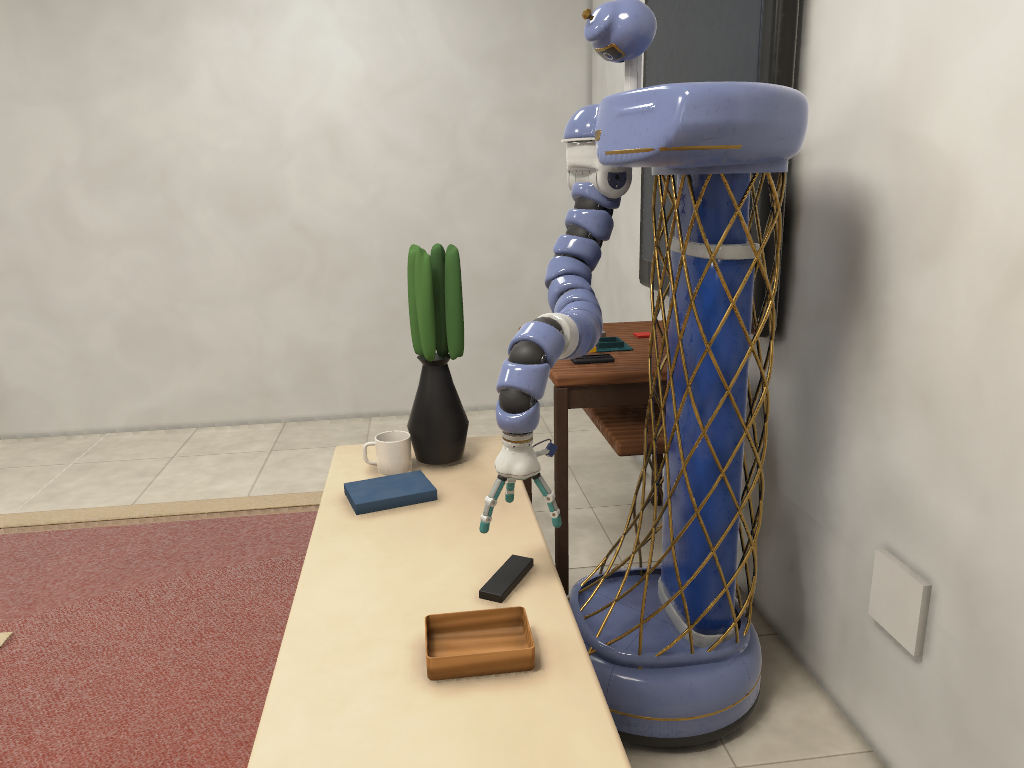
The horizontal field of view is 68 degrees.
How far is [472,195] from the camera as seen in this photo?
4301 millimetres

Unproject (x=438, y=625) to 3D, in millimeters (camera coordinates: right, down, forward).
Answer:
(-132, 433, 1357)

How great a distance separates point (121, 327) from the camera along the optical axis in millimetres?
4238

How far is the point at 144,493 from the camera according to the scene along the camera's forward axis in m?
3.503

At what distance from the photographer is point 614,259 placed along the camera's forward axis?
13.028ft

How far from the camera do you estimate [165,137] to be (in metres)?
4.019

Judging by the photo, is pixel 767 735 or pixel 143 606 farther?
pixel 143 606

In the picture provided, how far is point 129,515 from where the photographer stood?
10.491 feet

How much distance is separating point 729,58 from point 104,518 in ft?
9.691

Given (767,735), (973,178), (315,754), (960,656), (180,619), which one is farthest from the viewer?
(180,619)

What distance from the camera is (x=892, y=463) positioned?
5.600 ft

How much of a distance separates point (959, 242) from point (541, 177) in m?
3.086

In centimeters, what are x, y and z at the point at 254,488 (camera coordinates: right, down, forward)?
(-120.0, 48.7, 353.0)

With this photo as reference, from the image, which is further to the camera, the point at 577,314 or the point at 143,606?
the point at 143,606

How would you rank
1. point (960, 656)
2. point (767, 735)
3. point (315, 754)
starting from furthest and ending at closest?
point (767, 735), point (960, 656), point (315, 754)

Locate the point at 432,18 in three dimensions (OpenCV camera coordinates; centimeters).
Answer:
(-42.4, -194.8, 403.8)

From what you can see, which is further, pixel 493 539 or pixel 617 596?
pixel 617 596

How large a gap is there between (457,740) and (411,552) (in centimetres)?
60.1

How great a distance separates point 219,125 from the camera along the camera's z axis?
4.038 meters

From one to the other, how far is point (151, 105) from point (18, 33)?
2.244 feet

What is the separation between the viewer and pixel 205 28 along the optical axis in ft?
12.833

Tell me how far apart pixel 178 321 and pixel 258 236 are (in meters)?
0.666

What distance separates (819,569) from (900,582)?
391mm
